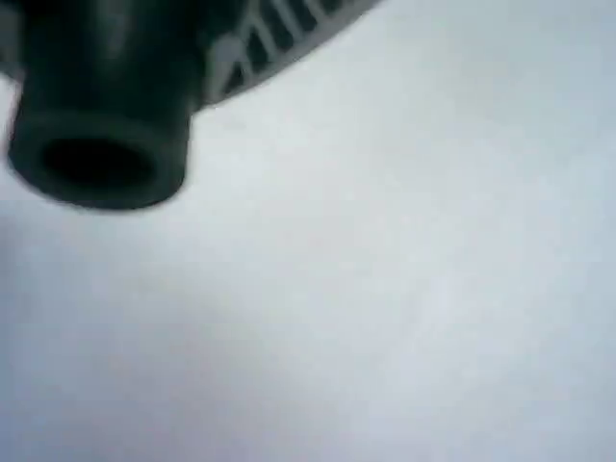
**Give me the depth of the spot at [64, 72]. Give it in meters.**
About 0.058 meters.

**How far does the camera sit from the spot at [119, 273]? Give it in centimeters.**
About 18.4 centimeters.

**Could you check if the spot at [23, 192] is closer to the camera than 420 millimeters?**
Yes.

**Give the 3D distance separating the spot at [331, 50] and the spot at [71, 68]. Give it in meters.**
About 0.107 meters.

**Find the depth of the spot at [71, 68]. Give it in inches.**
About 2.3 inches.

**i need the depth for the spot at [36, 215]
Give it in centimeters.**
About 17.5 centimeters.

